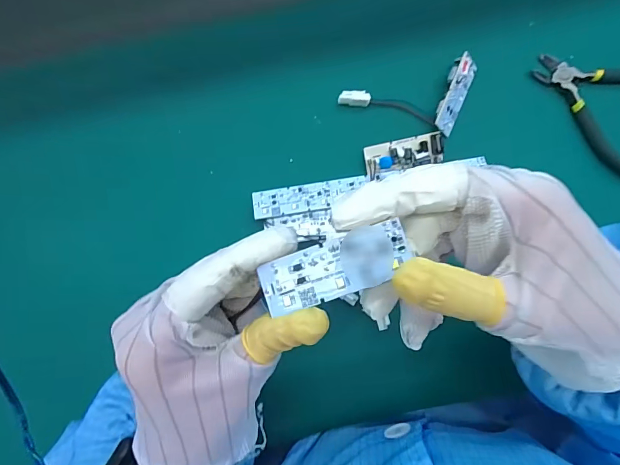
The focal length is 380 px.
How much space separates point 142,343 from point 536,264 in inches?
6.09

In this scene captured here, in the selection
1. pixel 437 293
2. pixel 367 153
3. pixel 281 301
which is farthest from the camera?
pixel 367 153

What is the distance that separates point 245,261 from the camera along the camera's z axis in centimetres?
15.9

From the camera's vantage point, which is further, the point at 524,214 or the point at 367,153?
the point at 367,153

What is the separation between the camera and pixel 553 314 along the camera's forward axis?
0.144 m

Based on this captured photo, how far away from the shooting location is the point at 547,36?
2.566 feet

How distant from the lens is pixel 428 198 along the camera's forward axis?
6.04 inches

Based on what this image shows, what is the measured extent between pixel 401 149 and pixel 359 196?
170 millimetres

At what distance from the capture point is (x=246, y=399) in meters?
0.174

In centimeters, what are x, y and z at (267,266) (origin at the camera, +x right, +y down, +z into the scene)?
(-1.8, 1.5, 16.4)

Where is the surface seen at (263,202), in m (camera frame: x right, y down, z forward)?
(-0.038, -0.024, 0.309)

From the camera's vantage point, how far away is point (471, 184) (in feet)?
0.493

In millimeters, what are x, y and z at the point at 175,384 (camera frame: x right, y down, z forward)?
(-56, 63, 158)

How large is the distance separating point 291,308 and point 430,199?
7.2cm

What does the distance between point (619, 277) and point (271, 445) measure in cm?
27.5

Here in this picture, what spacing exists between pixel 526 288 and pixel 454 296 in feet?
0.091

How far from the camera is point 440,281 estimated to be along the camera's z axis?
0.465ft

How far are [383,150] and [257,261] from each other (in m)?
0.194

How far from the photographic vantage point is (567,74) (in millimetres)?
319

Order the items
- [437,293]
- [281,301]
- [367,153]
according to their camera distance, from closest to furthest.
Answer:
[437,293], [281,301], [367,153]

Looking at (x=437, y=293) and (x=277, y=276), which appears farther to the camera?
(x=277, y=276)

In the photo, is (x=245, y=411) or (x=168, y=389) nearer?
(x=168, y=389)

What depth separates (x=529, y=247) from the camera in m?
0.148
